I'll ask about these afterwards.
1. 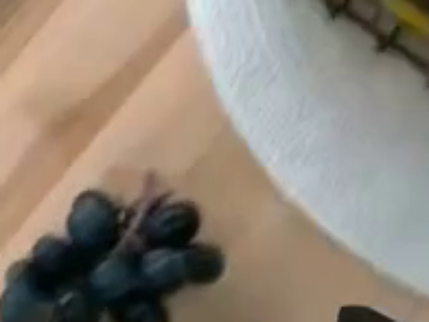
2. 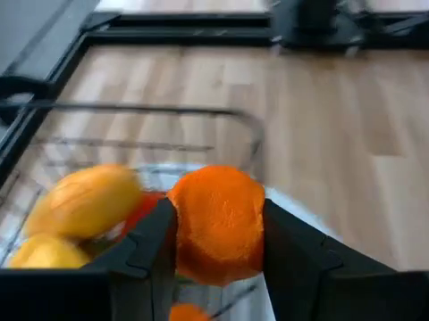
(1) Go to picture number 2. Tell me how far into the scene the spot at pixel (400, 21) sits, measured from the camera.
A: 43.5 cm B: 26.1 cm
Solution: A
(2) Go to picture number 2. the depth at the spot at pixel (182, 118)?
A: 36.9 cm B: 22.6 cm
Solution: A
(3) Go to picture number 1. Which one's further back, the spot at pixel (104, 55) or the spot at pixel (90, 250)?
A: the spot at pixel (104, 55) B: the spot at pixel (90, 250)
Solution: A
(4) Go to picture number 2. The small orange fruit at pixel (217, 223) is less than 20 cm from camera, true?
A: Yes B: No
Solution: A
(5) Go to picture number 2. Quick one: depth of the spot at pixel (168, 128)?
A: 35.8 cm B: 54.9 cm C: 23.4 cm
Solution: A
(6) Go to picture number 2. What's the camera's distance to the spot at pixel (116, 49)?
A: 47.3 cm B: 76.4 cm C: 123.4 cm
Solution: A
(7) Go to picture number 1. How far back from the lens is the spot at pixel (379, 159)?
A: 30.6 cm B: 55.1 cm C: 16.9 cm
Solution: A
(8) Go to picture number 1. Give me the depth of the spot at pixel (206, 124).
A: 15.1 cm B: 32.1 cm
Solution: B
